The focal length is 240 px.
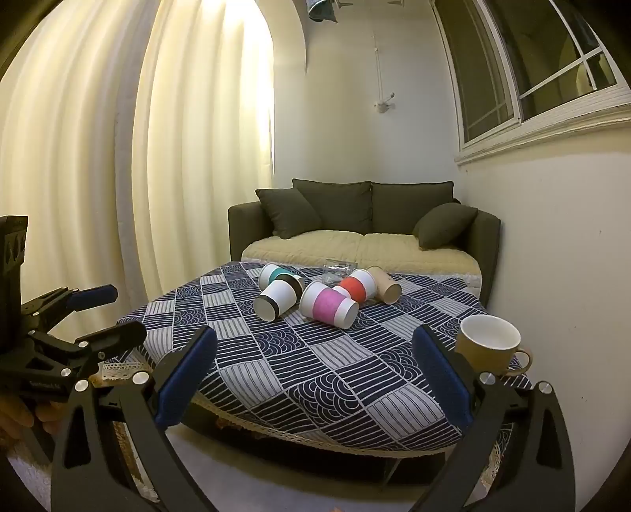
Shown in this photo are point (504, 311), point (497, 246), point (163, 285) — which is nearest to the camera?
point (504, 311)

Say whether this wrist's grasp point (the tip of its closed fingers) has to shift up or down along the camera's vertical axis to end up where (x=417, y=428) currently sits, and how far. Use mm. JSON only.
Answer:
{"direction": "down", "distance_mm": 178}

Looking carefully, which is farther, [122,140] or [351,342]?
[122,140]

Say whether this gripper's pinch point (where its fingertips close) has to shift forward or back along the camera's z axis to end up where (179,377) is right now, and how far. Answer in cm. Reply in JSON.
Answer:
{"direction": "back", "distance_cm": 5.5}

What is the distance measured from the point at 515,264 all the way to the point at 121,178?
1548 mm

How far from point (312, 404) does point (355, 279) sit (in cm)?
28.4

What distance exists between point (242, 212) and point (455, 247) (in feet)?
3.626

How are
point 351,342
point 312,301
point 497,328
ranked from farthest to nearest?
point 312,301 → point 351,342 → point 497,328

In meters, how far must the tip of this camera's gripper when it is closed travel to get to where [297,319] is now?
0.352

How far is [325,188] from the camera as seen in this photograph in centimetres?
154.6

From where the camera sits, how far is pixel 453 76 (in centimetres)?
109.5

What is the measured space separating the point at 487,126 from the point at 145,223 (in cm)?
170.6

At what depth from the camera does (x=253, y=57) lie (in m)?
1.374

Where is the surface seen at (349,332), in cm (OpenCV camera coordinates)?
(6.5, 12.8, 42.1)

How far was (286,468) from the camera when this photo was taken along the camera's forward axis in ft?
1.499

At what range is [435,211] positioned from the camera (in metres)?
1.139

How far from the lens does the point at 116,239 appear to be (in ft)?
2.300

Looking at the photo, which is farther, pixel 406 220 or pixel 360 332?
pixel 406 220

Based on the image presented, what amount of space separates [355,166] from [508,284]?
4.023 feet

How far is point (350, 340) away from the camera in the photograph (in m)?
0.393

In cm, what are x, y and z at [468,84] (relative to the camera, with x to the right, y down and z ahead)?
(92.3, -105.1, 91.3)

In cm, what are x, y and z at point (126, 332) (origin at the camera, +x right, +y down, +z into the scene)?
(-12.2, 4.7, 11.8)

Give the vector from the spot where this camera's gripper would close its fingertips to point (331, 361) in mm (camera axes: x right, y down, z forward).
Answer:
(27, 113, 210)

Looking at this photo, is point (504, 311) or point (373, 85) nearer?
point (504, 311)

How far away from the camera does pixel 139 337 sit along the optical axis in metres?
0.127

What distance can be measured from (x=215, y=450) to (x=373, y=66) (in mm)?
2246

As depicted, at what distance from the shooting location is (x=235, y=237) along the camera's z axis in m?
1.216
